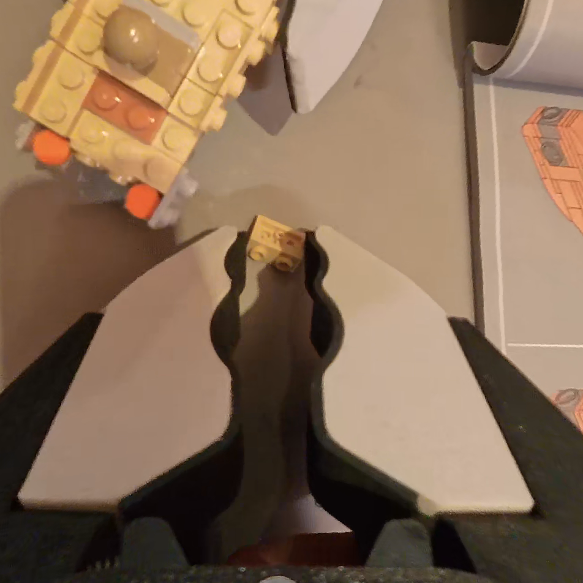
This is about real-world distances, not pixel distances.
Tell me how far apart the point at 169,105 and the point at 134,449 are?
0.227 feet

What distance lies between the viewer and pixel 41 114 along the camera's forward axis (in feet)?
0.33

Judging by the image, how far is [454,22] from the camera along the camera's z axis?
0.555 ft

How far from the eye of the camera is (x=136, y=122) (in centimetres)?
10.1

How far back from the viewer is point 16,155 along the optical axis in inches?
5.28

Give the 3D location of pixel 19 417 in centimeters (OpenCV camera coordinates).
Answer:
(-4.1, 1.8, 7.3)

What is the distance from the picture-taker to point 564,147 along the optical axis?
169mm

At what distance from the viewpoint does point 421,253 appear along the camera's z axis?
0.16m

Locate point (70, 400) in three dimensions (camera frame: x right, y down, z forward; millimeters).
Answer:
(-35, 17, 76)

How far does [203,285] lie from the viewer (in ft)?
0.34

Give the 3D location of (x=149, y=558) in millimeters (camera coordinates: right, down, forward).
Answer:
(-17, 30, 58)

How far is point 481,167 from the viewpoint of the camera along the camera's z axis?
16.1 centimetres

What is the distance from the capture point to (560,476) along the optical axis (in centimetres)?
7.0
